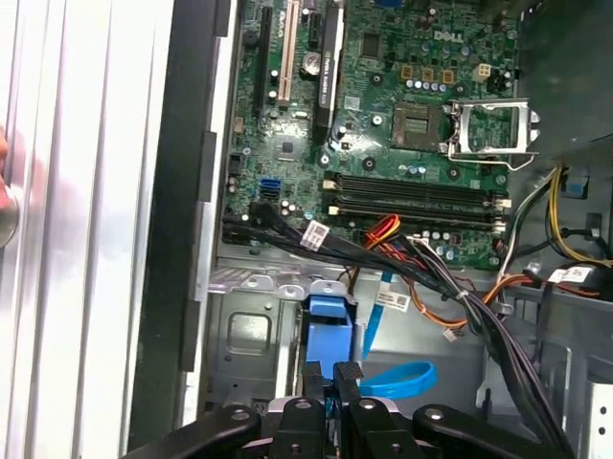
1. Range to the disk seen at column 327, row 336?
0.184 metres
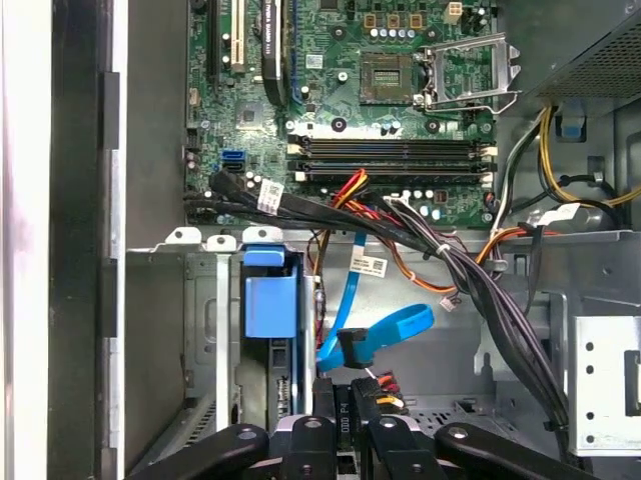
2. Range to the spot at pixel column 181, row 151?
0.298 metres
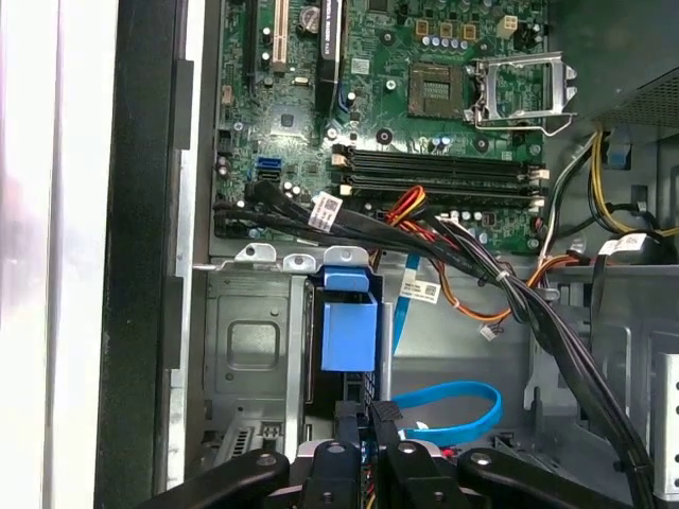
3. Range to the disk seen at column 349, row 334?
0.163 metres
